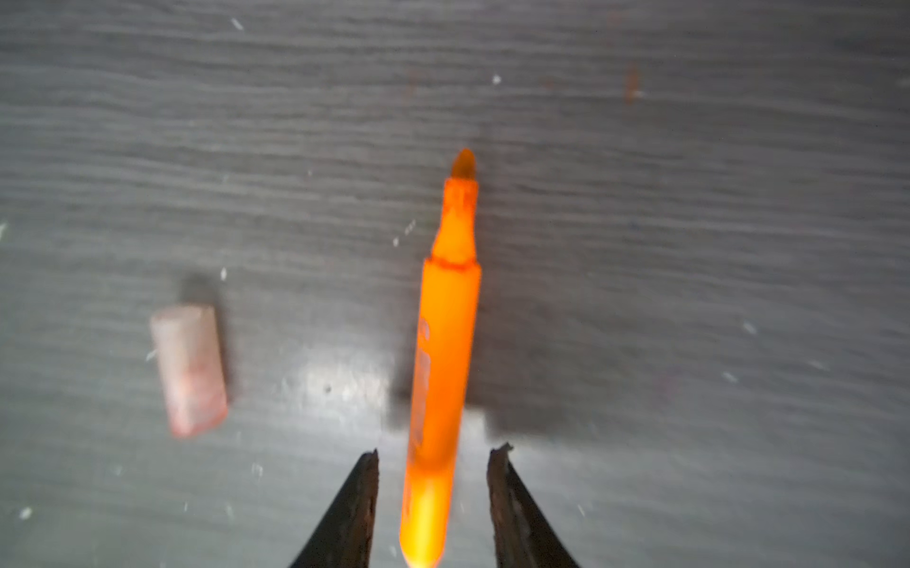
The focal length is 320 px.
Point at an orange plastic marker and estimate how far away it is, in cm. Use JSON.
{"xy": [450, 290], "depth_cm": 7.8}
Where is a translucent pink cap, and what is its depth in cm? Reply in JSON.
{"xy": [185, 330], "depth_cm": 9.2}
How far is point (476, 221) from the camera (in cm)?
8.7
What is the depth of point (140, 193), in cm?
9.5
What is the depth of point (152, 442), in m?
0.121
